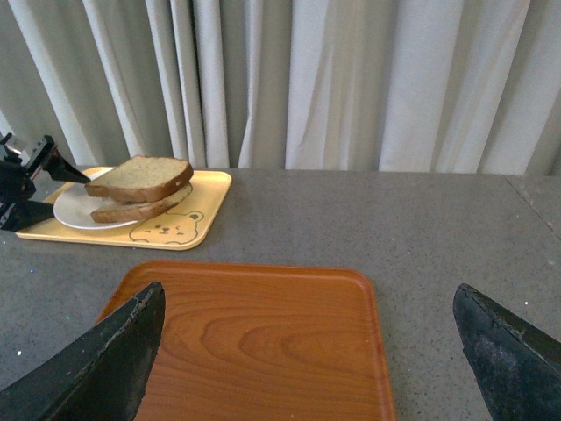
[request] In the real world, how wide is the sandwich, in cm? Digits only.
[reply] 14.8
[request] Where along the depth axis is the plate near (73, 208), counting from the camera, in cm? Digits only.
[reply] 56.4
